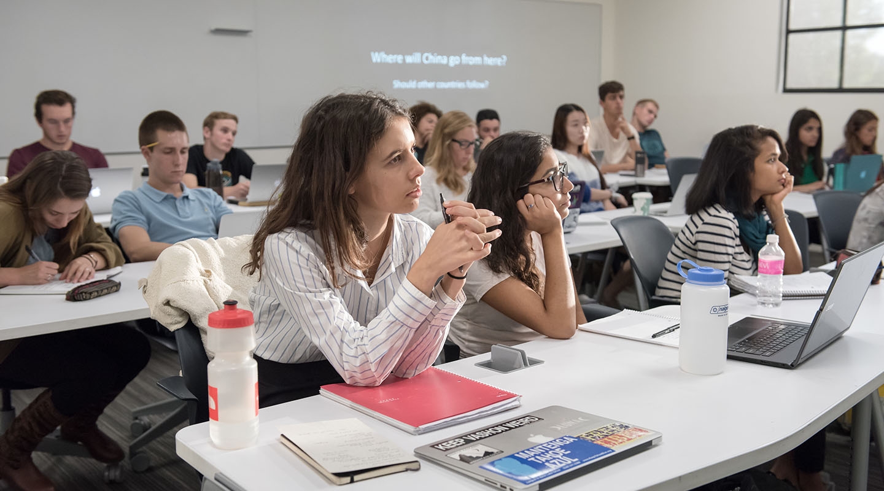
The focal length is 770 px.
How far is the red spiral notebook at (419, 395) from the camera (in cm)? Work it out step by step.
Endpoints: (319, 390), (519, 404)
True span: about 37.1 cm
Apparent span = sqrt((519 - 319)^2 + (404 - 390)^2) = 200 px
Distance from the camera = focal length * true span / apparent span = 770 * 37.1 / 200 = 142.8 cm
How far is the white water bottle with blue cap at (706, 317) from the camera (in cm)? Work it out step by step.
Endpoints: (703, 266), (704, 375)
True span: about 22.0 cm
Apparent span = sqrt((704 - 703)^2 + (375 - 266)^2) = 109 px
Distance from the camera = focal length * true span / apparent span = 770 * 22.0 / 109 = 155.4 cm
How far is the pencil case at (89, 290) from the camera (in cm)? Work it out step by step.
Endpoints: (65, 299), (120, 283)
True span: about 18.7 cm
Apparent span = sqrt((120 - 65)^2 + (299 - 283)^2) = 57 px
Distance from the camera = focal length * true span / apparent span = 770 * 18.7 / 57 = 252.6 cm
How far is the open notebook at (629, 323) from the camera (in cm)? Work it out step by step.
Endpoints: (578, 327), (679, 327)
True span: about 26.0 cm
Apparent span = 679 - 578 = 101 px
Distance from the camera = focal length * true span / apparent span = 770 * 26.0 / 101 = 198.2 cm
